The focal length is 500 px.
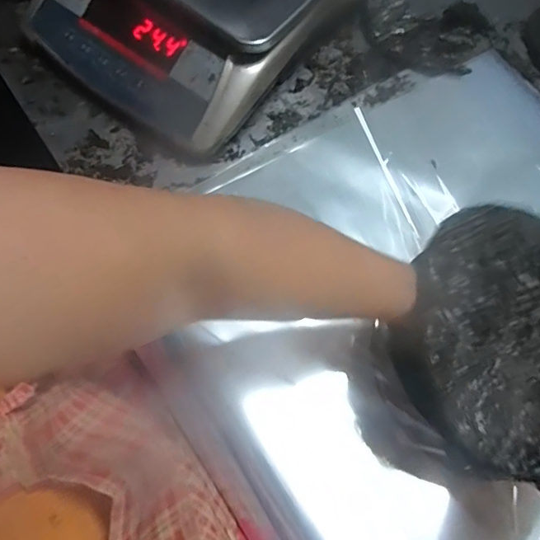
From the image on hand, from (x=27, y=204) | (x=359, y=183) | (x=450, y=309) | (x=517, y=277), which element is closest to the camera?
(x=27, y=204)

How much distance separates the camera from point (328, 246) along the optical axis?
1.038 feet

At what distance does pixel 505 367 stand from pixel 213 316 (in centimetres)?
20.6

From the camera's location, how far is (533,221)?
0.412 metres

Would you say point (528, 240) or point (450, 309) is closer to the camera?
point (450, 309)

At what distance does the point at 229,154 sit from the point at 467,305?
29.7cm

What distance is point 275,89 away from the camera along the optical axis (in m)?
0.574

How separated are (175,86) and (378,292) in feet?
1.058

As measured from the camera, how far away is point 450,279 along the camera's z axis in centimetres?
35.3

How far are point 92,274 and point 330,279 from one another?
15.3 centimetres

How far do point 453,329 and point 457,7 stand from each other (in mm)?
481

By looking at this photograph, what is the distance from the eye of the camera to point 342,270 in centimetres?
32.6

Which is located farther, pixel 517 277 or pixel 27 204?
pixel 517 277

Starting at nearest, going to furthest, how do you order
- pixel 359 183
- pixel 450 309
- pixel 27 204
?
1. pixel 27 204
2. pixel 450 309
3. pixel 359 183

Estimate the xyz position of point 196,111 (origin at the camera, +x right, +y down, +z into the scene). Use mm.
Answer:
(-78, -168, 506)

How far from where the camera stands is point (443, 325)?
340 mm

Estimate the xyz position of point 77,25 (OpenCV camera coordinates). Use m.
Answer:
(-0.213, -0.272, 0.522)

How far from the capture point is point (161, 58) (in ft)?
1.684

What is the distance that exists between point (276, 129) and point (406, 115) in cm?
14.6

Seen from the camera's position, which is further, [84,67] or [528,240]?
[84,67]

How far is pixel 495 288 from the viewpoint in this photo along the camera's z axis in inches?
14.38

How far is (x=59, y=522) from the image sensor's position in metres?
0.178

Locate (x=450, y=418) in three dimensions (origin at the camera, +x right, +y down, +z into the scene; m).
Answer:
(0.115, 0.093, 0.332)
